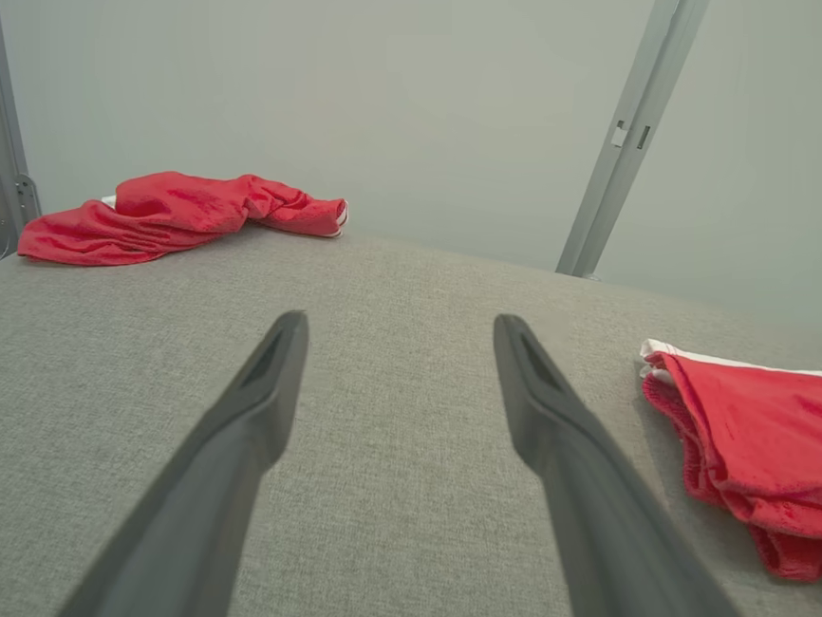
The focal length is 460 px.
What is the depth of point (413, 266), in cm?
43.8
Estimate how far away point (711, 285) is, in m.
0.808
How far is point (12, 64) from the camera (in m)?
0.715
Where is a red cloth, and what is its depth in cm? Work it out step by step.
Position in the image: (177, 211)
Opposite edges: (21, 234), (308, 196)
Apparent size = √((308 − 21)² + (234 − 196)²) = 290 px
Actual size ≈ 26.0 cm
Distance from the camera = focal length × actual size / apparent size = 460 × 26.0 / 290 = 41.2 cm
